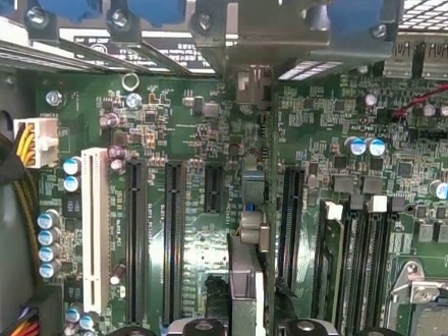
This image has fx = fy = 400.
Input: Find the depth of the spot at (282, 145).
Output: Roughly 20.7 cm from the viewpoint.
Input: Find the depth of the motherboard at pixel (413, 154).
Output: Roughly 20.5 cm from the viewpoint.
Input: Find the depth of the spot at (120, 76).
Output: Roughly 20.5 cm from the viewpoint.
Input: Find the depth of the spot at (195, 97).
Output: Roughly 20.5 cm from the viewpoint.
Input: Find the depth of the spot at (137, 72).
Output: Roughly 19.7 cm from the viewpoint.
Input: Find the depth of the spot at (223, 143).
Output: Roughly 20.8 cm from the viewpoint.
